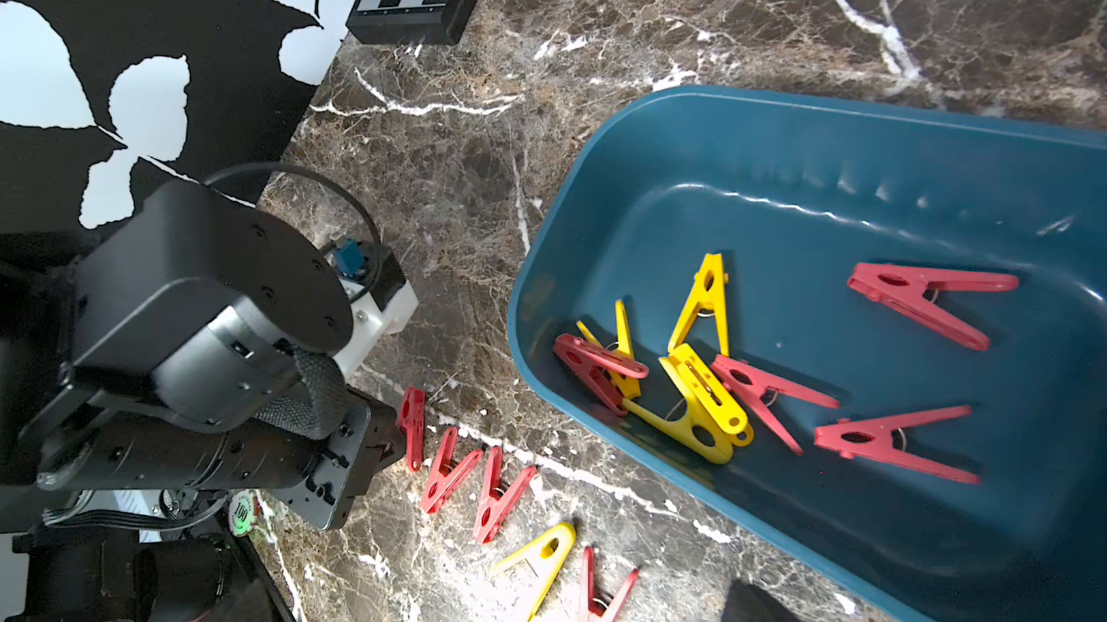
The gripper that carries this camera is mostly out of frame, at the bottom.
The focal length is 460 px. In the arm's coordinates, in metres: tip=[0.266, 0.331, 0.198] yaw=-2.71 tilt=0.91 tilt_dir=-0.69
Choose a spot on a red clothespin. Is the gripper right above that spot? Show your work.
Red clothespin: pixel (894, 285)
Going straight down, the gripper lands at: (661, 549)
Gap right in the image ≈ 0.121 m
Gap up in the image ≈ 0.115 m
Image right, in the arm's axes = (cos(yaw), sin(yaw)) = (cos(-2.71), sin(-2.71)) = (-0.908, -0.418)
Image up, in the arm's axes = (-sin(yaw), cos(yaw)) = (0.418, -0.908)
Move = gap right × image right + gap up × image up = 0.121 × (-0.908, -0.418) + 0.115 × (0.418, -0.908) = (-0.062, -0.155) m
New position = tip + move = (0.266, 0.331) + (-0.062, -0.155) = (0.204, 0.176) m
Distance to move = √((-0.062)² + (-0.155)²) = 0.167 m
Lined up (within 0.02 m)? 0.167 ≥ 0.02, so no
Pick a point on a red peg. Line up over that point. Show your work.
Red peg: pixel (499, 500)
Going straight down, the gripper lands at: (661, 549)
Gap right in the image ≈ -0.092 m
Gap up in the image ≈ 0.023 m
Image right, in the arm's axes = (cos(yaw), sin(yaw)) = (cos(-2.71), sin(-2.71)) = (-0.908, -0.418)
Image up, in the arm's axes = (-sin(yaw), cos(yaw)) = (0.418, -0.908)
Move = gap right × image right + gap up × image up = -0.092 × (-0.908, -0.418) + 0.023 × (0.418, -0.908) = (0.093, 0.018) m
New position = tip + move = (0.266, 0.331) + (0.093, 0.018) = (0.359, 0.349) m
Distance to move = √(0.093² + 0.018²) = 0.095 m
Lined up before the move (within 0.02 m)? 0.095 ≥ 0.02, so no
